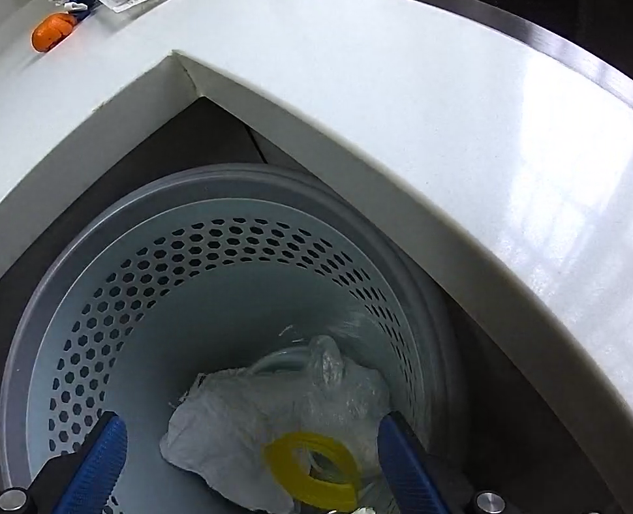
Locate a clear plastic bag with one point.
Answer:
(342, 387)

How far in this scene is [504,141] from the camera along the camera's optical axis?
106mm

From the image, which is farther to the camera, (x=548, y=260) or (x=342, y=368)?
(x=342, y=368)

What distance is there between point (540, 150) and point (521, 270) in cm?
4.2

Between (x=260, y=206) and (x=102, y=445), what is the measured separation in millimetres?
160

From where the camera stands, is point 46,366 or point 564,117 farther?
point 46,366

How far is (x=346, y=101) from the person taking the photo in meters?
0.13

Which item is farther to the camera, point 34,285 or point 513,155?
point 34,285

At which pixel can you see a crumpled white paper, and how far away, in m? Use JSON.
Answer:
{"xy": [224, 446], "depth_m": 0.318}

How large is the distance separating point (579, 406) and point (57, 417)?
28.9cm

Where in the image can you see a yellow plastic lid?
(311, 466)

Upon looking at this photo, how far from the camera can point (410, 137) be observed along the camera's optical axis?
0.11 meters

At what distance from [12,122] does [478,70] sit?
0.991 feet

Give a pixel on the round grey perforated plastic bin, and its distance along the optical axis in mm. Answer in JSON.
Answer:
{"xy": [132, 336], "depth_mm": 285}

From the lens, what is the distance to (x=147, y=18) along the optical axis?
0.782ft

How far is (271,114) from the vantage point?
15.1 cm

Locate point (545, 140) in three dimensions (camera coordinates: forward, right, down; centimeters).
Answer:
(10.4, 7.0, -3.7)

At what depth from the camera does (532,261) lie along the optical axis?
0.09 metres

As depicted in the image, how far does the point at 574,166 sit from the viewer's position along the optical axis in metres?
0.10

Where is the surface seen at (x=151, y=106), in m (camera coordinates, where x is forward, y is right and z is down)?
(0.202, -0.089, -0.088)

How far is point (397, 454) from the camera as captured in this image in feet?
0.32
